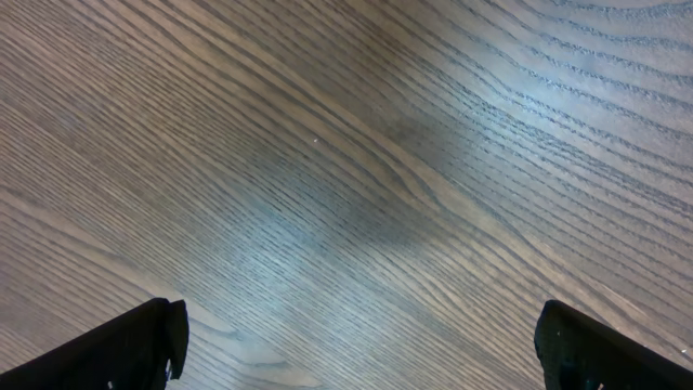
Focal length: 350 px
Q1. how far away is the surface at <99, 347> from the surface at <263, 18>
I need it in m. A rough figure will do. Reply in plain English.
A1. It's about 0.16 m.

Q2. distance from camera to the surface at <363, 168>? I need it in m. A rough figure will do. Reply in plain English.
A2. Its depth is about 0.19 m.

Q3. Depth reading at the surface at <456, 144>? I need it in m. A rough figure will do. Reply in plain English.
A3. 0.18 m.

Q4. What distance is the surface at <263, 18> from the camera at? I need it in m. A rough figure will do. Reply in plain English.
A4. 0.17 m from the camera.

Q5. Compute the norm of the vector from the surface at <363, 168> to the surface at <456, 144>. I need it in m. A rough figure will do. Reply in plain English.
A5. Roughly 0.05 m.

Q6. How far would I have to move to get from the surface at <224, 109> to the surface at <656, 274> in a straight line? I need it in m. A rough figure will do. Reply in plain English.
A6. approx 0.25 m

